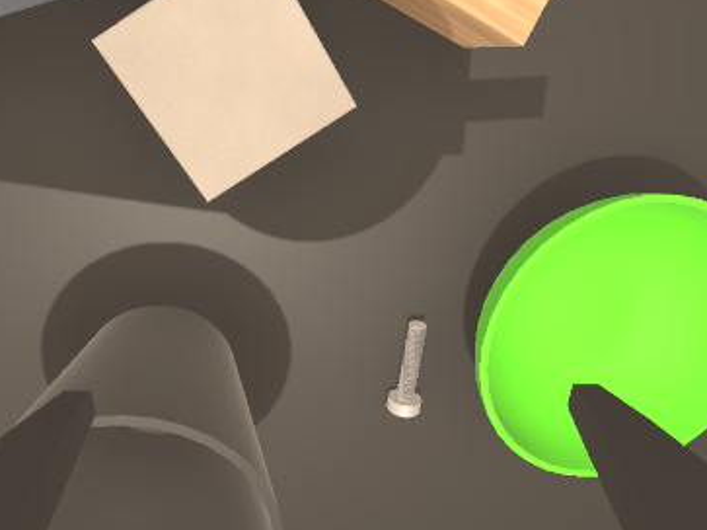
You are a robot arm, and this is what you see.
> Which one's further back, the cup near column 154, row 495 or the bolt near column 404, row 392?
The bolt
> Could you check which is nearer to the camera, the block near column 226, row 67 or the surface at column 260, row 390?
The block near column 226, row 67
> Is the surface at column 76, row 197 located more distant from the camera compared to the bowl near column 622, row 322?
Nope
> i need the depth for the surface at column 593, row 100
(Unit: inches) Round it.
10 inches
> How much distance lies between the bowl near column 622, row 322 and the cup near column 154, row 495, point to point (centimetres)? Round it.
22 centimetres
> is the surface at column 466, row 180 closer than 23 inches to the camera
Yep
